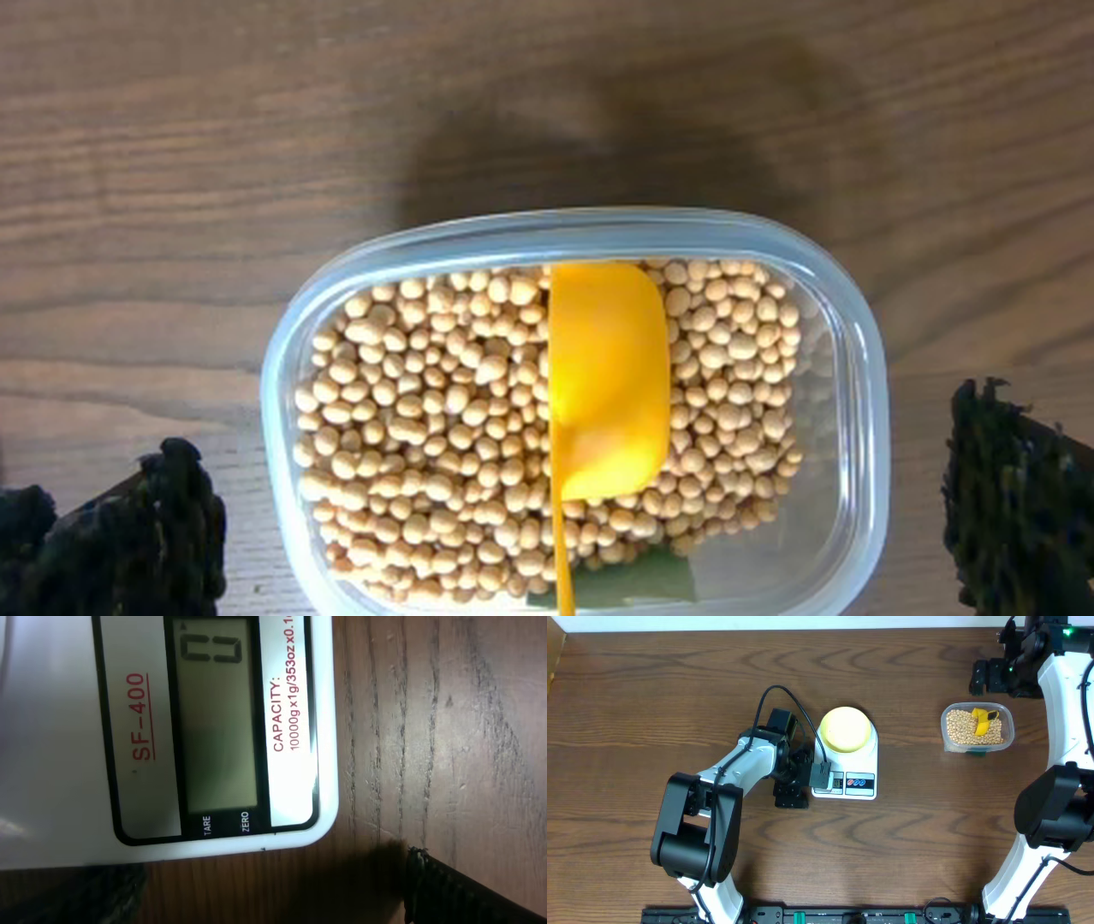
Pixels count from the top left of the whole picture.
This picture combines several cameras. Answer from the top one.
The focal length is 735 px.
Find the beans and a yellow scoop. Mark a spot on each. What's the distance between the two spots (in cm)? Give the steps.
Beans: at (425, 411), depth ≈ 20.1 cm
Yellow scoop: at (607, 375), depth ≈ 19.5 cm
Offset across the image ≈ 5.1 cm
Depth offset = 20.1 - 19.5 = 0.6 cm
Straight-line distance = √(offset across the image² + depth offset²) = √(5.1² + 0.6²) = 5.1 cm
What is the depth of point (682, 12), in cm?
24.2
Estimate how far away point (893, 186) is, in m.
0.25
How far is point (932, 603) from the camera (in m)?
0.27
